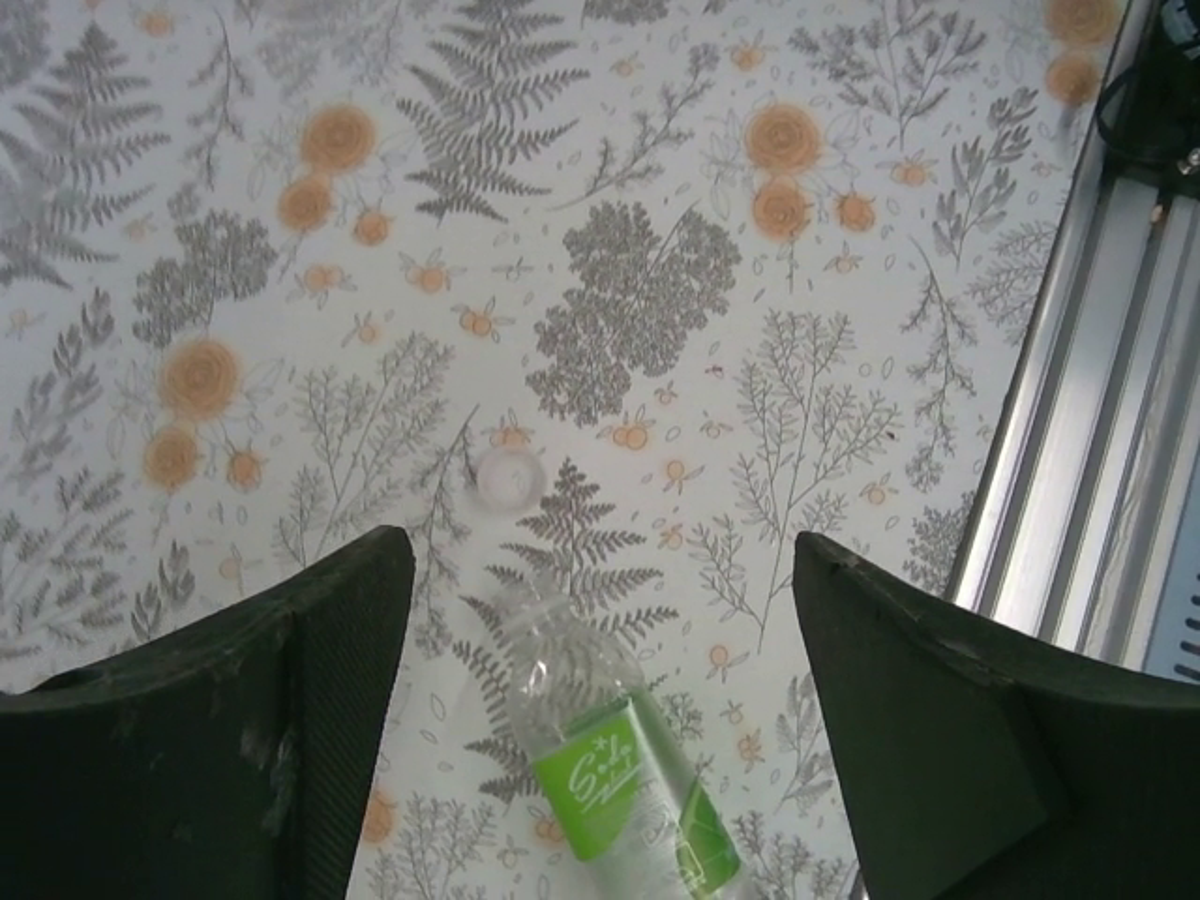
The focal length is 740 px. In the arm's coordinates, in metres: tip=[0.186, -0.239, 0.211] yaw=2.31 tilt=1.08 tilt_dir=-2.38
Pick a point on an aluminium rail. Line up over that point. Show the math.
Aluminium rail: at (1107, 450)
Where the gripper would land: (621, 582)
Gap right in the image ≈ 0.236 m
Gap up in the image ≈ 0.063 m
Image right, in the arm's axes = (cos(yaw), sin(yaw)) = (cos(2.31), sin(2.31)) = (-0.674, 0.739)
Image up, in the arm's axes = (-sin(yaw), cos(yaw)) = (-0.739, -0.674)
Move = gap right * image right + gap up * image up = 0.236 * (-0.674, 0.739) + 0.063 * (-0.739, -0.674) = (-0.206, 0.132) m
Goal = tip + move = (0.186, -0.239) + (-0.206, 0.132) = (-0.020, -0.107) m
Length of the move = sqrt((-0.206)^2 + 0.132^2) = 0.245 m
Lined up to begin with (within 0.02 m)? 0.245 >= 0.02, so no
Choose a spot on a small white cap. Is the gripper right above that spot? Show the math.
Small white cap: at (507, 480)
Where the gripper would land: (621, 582)
Gap right in the image ≈ -0.056 m
Gap up in the image ≈ 0.048 m
Image right, in the arm's axes = (cos(yaw), sin(yaw)) = (cos(2.31), sin(2.31)) = (-0.674, 0.739)
Image up, in the arm's axes = (-sin(yaw), cos(yaw)) = (-0.739, -0.674)
Move = gap right * image right + gap up * image up = -0.056 * (-0.674, 0.739) + 0.048 * (-0.739, -0.674) = (0.002, -0.074) m
Goal = tip + move = (0.186, -0.239) + (0.002, -0.074) = (0.188, -0.313) m
Length of the move = sqrt(0.002^2 + (-0.074)^2) = 0.074 m
Lined up (within 0.02 m)? 0.074 >= 0.02, so no
